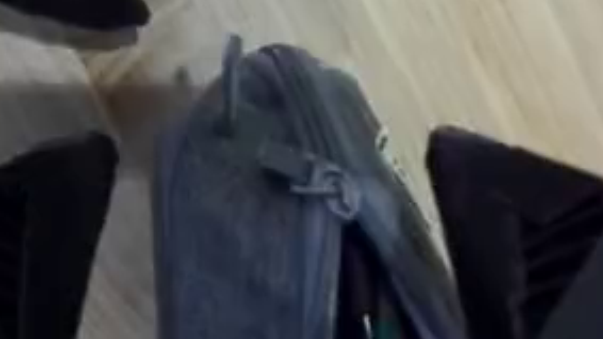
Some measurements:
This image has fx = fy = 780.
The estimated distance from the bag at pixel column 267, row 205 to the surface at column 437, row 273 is 0.048 meters.
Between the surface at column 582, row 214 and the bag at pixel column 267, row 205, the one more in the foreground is the surface at column 582, row 214.
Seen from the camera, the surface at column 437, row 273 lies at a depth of 0.211 meters.
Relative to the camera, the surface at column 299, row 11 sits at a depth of 0.290 meters.
